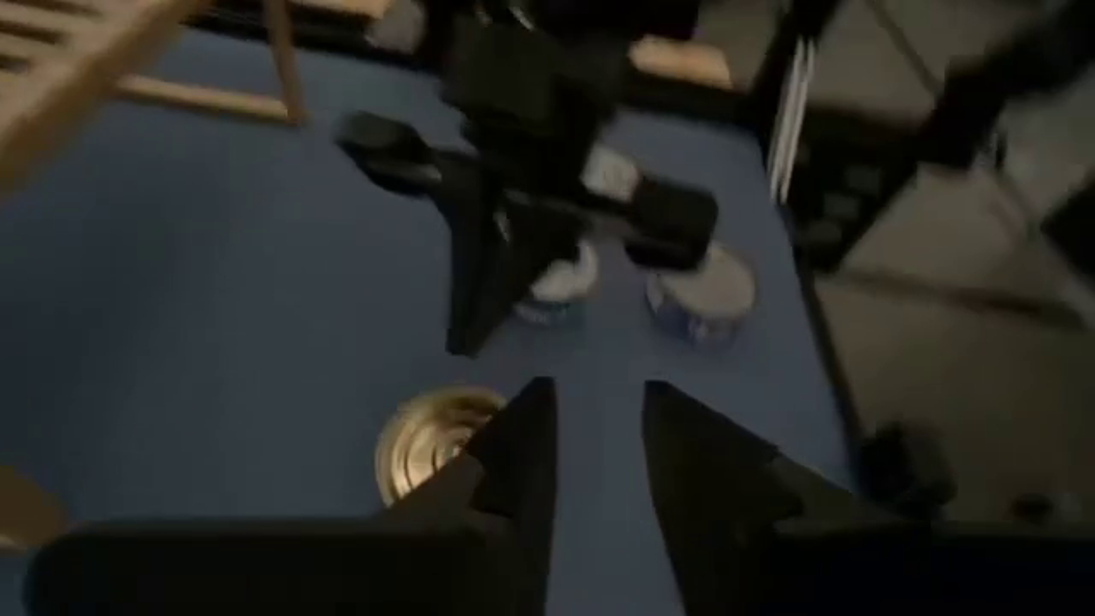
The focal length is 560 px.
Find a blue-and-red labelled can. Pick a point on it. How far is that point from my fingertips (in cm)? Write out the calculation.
Where the fingertips would meet: at (602, 409), depth ~ 11.0 cm
Blue-and-red labelled can: at (702, 300), depth ~ 42.0 cm
Forward = object depth - fingertip depth = 42.0 - 11.0 = 31.0 cm
Right of the fingertips ~ 10.4 cm
Down from the fingertips ~ -2.9 cm
Straight-line distance = sqrt(forward**2 + right**2 + down**2) = sqrt(31.0**2 + 10.4**2 + (-2.9)**2) = 32.8 cm
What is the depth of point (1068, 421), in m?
1.648
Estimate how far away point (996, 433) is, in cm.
157.2
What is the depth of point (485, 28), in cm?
20.5
